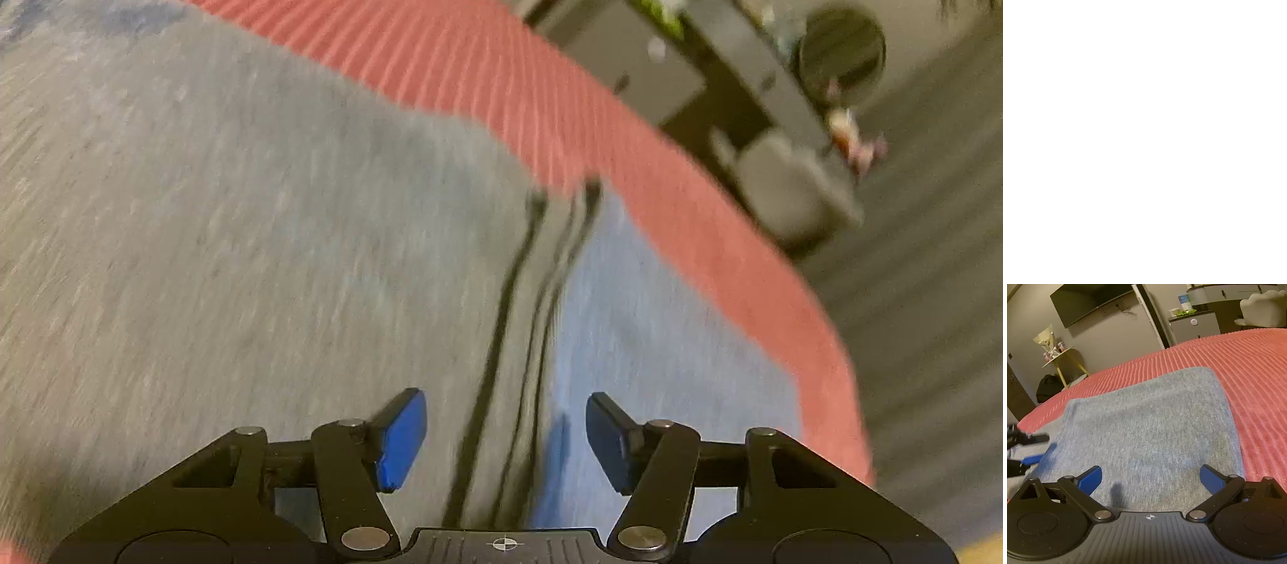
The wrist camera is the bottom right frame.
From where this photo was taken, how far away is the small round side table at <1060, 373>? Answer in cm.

About 165.5 centimetres.

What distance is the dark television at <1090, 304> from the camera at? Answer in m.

About 1.398 metres.

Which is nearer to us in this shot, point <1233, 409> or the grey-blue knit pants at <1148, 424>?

Point <1233, 409>.

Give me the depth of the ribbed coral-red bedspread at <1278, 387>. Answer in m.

About 0.175 metres.

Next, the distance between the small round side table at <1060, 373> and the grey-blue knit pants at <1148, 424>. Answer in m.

About 1.862 metres.

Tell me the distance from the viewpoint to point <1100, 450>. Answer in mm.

About 224 millimetres.

